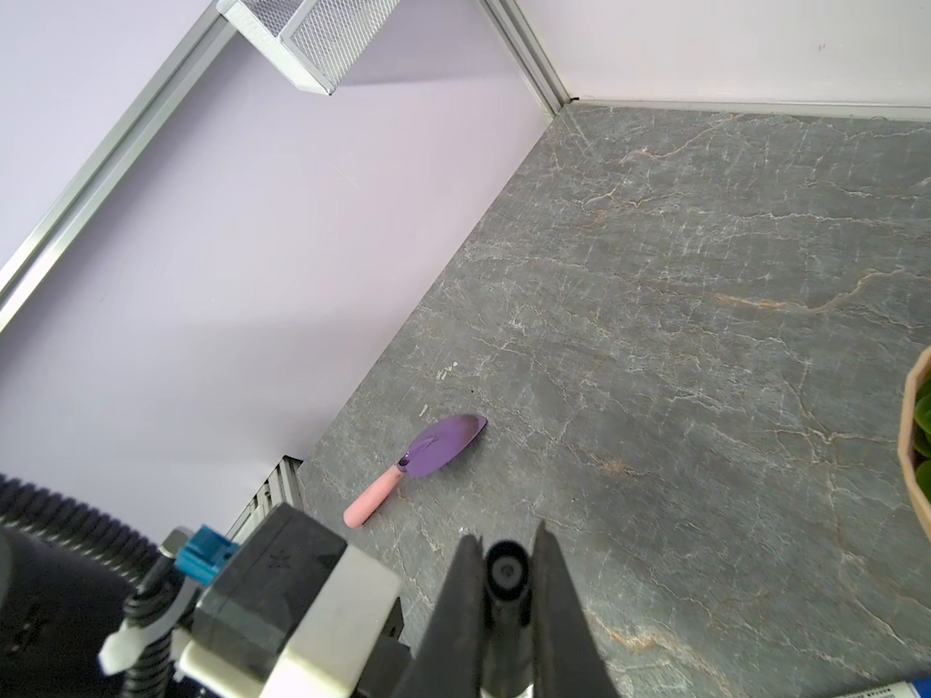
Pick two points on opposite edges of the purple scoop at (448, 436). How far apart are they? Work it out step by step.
True span ≈ 10.0 cm
Endpoints: (402, 472), (476, 415)
Span in pixels = sqrt((476 - 402)^2 + (472 - 415)^2) = 93 px
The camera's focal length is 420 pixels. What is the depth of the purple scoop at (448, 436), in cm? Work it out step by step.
Depth = focal length * true span / span in pixels = 420 * 10.0 / 93 = 45.2 cm
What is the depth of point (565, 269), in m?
0.508
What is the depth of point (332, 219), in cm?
59.4
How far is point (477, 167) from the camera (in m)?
0.679
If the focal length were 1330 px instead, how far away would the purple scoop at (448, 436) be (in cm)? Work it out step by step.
Depth = focal length * true span / span in pixels = 1330 * 10.0 / 93 = 143.0 cm
